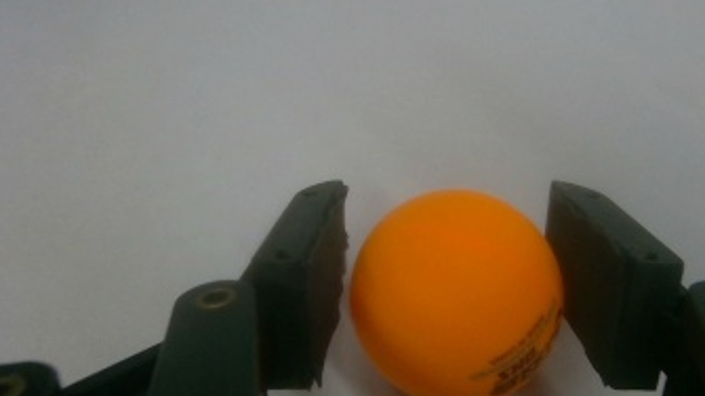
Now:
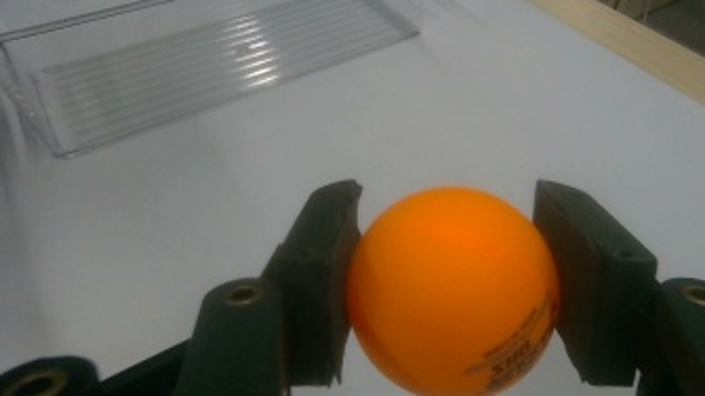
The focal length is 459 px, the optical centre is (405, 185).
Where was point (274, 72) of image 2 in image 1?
out of view
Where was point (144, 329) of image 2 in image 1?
[7, 57]
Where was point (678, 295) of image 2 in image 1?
on the gripper
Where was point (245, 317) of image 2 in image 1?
on the gripper
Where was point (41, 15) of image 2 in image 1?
out of view
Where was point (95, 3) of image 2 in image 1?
out of view
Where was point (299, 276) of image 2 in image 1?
on the gripper
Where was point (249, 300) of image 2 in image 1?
on the gripper
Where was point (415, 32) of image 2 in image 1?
out of view
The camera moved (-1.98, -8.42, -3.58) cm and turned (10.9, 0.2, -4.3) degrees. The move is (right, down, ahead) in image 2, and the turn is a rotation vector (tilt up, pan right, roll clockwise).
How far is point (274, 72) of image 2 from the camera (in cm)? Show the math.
Same point in image 1: out of view, so can't triangulate
Estimated depth ≈ 30.9 cm
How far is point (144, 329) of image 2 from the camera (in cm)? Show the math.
Same point in image 1: (7, 57)
Lens distortion: small
Corrected for the turn = (7, 57) rotated by (-10.9, -0.2, 4.3) degrees = (27, 119)
Shift in y = 119 - 329 = -210 px
Pixels from centre = 119 - 185 = -66 px
Depth = (focal length · move down - pixels from centre · move ahead) / shift = (459 · (-8.42) - (-66) · (-3.58)) / (-210) = (-3864.78 - 236.28) / (-210) = -4101.06 / (-210) = 19.5 cm
